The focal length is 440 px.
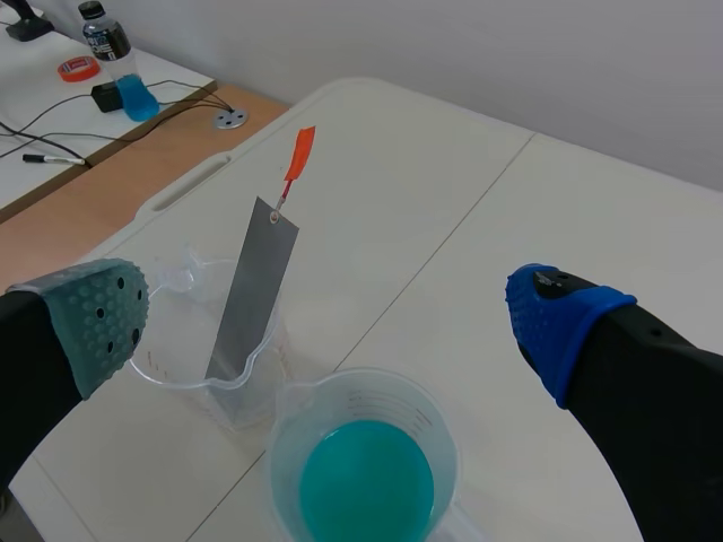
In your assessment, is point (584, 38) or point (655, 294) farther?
point (584, 38)

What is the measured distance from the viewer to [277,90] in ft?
3.14

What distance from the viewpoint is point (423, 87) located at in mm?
730

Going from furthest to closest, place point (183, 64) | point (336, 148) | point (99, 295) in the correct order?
point (183, 64)
point (336, 148)
point (99, 295)

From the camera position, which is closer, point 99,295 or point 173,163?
point 99,295

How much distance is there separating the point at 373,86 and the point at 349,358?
0.39 m

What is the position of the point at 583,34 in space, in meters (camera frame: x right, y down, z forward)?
(0.264, -0.285, 0.532)

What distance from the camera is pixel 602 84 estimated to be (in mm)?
559

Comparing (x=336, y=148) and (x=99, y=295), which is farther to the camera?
(x=336, y=148)

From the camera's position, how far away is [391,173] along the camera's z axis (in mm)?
475

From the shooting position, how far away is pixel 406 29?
0.67m

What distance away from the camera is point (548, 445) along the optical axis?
11.67 inches

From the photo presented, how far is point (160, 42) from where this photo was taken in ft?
3.57

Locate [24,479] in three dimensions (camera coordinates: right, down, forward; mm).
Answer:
(-238, 147, 302)

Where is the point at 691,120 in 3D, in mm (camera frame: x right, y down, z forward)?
(391, -178, 525)

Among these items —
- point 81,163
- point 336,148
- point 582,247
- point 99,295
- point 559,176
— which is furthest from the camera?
point 81,163

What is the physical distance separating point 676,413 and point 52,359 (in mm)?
108

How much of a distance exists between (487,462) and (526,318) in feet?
0.74

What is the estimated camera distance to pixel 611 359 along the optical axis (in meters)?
0.08

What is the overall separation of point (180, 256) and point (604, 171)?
43.5 centimetres

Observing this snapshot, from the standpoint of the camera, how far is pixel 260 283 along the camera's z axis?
27.9 centimetres

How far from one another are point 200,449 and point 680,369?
0.31 metres

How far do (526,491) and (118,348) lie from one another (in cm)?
27.1
